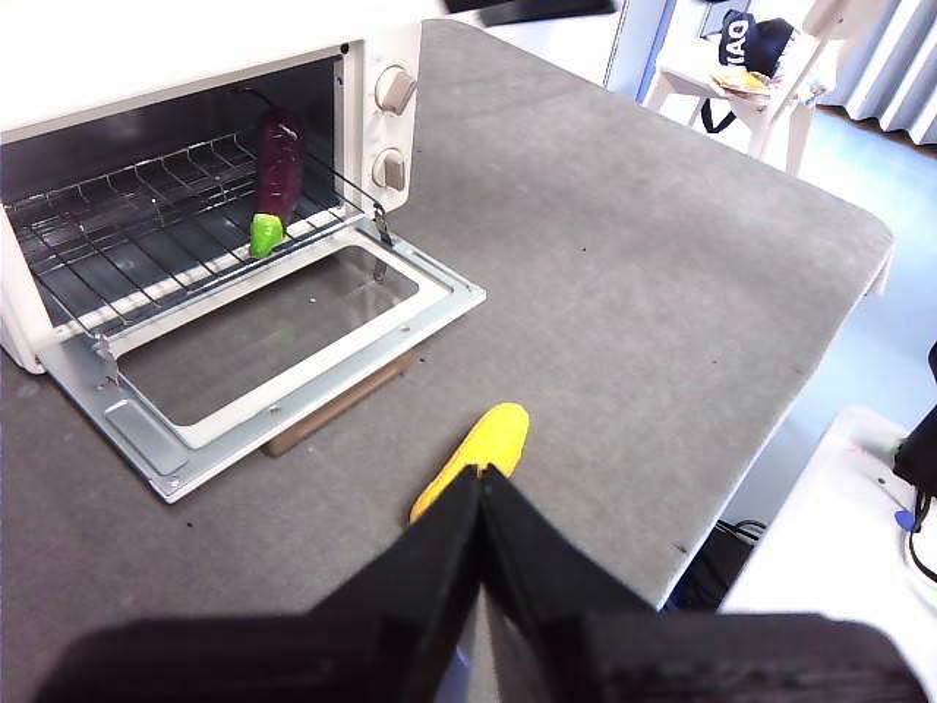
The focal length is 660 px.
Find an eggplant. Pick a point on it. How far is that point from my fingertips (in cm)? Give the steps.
Where the fingertips would meet: pixel (484, 511), depth ≈ 12.3 cm
Eggplant: pixel (275, 173), depth ≈ 54.2 cm
Ahead = object depth - fingertip depth = 54.2 - 12.3 = 41.9 cm
Right of the fingertips ≈ -16.7 cm
Down from the fingertips ≈ -17.5 cm
Distance = sqrt(ahead^2 + right^2 + down^2) = sqrt(41.9^2 + (-16.7)^2 + (-17.5)^2) = 48.4 cm
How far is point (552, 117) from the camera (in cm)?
91.5
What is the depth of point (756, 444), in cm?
54.3
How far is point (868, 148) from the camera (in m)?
3.004
